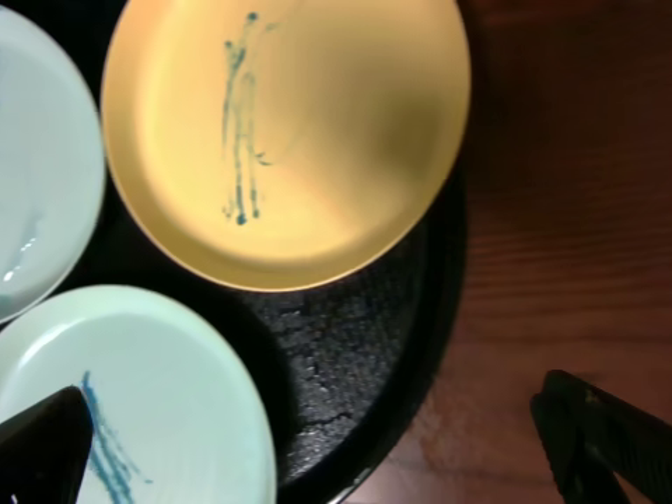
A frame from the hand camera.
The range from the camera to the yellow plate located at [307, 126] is 22.5 cm.
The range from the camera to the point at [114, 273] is 24.8 cm.
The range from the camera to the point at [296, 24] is 22.2 cm.
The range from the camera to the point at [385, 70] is 21.3 cm.
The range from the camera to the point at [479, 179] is 23.5 cm.
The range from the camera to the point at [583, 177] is 23.1 cm.
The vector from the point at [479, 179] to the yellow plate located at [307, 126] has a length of 9.1 cm.
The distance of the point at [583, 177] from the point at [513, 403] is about 11.7 cm.
